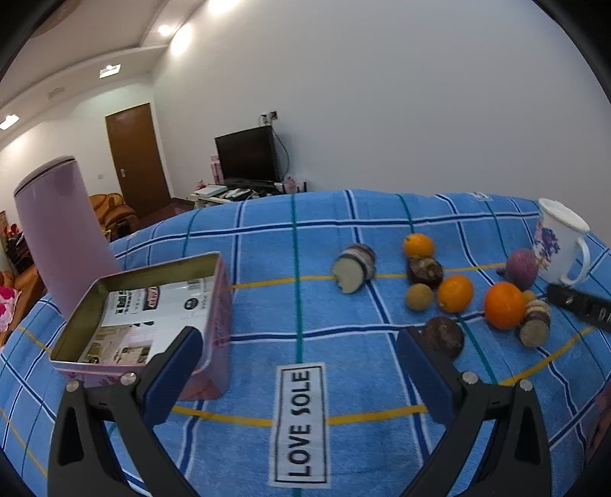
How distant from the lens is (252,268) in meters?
0.283

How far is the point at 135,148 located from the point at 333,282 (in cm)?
443.8

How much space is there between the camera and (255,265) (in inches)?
11.25

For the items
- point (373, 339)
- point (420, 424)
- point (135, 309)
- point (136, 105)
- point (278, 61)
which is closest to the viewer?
point (420, 424)

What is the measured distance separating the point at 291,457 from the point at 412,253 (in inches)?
9.32

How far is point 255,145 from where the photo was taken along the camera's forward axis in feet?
5.339

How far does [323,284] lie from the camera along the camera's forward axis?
0.250 meters

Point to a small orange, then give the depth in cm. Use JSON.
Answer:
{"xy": [419, 244], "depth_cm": 24.6}

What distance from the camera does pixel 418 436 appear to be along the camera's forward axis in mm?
103

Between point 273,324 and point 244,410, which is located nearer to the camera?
point 244,410

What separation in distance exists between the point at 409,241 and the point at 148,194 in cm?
442.9

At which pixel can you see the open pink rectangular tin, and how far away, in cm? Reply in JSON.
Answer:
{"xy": [152, 325], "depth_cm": 22.1}

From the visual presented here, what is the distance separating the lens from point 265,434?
4.80 inches

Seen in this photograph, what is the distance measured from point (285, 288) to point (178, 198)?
4.188 metres

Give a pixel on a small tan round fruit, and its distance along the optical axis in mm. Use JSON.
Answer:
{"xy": [419, 297], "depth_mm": 195}

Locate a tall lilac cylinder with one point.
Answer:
[61,233]

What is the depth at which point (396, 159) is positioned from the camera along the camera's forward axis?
1.139 m

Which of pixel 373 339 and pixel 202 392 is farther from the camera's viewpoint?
pixel 373 339

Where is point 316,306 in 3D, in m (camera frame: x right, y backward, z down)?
(0.017, -0.225, 0.043)

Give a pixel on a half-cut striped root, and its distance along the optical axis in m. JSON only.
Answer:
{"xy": [354, 267], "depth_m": 0.229}

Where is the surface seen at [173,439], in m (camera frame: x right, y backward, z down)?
(-0.092, -0.115, 0.129)

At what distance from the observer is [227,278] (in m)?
0.246

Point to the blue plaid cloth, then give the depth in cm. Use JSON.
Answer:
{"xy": [267, 244], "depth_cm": 29.7}
